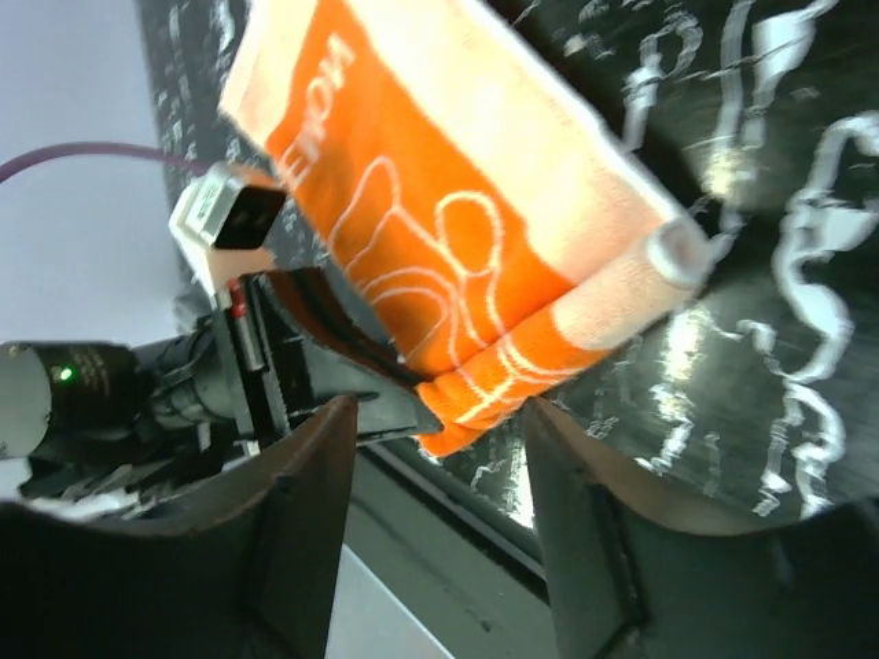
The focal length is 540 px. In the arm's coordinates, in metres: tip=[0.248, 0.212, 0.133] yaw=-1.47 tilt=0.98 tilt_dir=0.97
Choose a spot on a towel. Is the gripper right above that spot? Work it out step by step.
Towel: at (474, 198)
Going straight down, the gripper lands at: (600, 345)
Gap right in the picture ≈ -0.089 m
Gap up in the picture ≈ 0.048 m
Picture right, in the arm's axes = (cos(yaw), sin(yaw)) = (cos(-1.47), sin(-1.47)) = (0.101, -0.995)
Picture up, in the arm's axes = (-sin(yaw), cos(yaw)) = (0.995, 0.101)
Move = gap right · picture right + gap up · picture up = -0.089 · (0.101, -0.995) + 0.048 · (0.995, 0.101) = (0.039, 0.093) m
Target = tip + move = (0.248, 0.212) + (0.039, 0.093) = (0.287, 0.305) m
Length of the move = √(0.039² + 0.093²) = 0.101 m
Lined up (within 0.02 m)? 0.101 ≥ 0.02, so no
